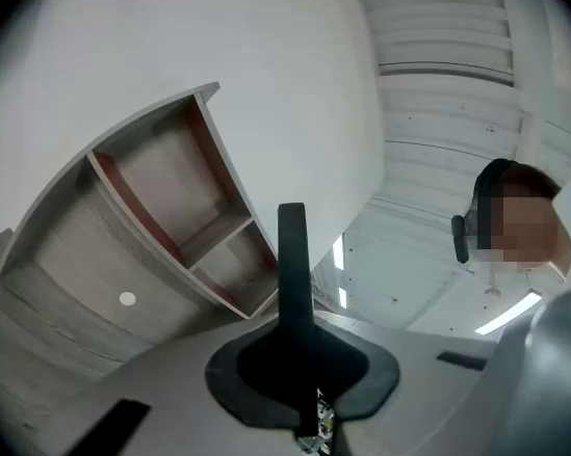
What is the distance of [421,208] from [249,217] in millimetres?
1964

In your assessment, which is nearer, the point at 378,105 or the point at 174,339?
the point at 174,339

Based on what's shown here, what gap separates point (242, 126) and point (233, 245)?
1.279 ft

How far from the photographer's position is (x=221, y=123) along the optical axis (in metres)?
0.39

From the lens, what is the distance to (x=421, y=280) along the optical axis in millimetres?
1933

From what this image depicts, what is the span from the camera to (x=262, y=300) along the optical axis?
551 mm

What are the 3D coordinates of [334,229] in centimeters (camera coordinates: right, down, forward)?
(33.2, 0.6, 103.6)

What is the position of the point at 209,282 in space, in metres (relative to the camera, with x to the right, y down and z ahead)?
(-0.235, 0.165, 0.444)

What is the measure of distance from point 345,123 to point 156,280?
1136 mm

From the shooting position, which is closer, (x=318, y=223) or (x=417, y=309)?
(x=318, y=223)

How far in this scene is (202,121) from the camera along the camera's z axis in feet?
0.89

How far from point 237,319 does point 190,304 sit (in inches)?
7.21

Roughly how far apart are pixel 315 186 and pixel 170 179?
0.62 m

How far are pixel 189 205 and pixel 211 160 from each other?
135 mm

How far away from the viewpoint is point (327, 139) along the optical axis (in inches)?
28.23

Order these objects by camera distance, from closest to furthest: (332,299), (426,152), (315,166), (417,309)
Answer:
(315,166) → (426,152) → (417,309) → (332,299)

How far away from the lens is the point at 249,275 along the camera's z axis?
621mm

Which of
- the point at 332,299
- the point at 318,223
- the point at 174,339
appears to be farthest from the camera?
the point at 332,299

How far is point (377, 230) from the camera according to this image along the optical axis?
2116 millimetres

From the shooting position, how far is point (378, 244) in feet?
7.37

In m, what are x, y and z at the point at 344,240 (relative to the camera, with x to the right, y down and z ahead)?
(1.090, 0.226, 2.760)

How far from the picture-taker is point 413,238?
67.86 inches

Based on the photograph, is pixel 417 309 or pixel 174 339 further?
pixel 417 309
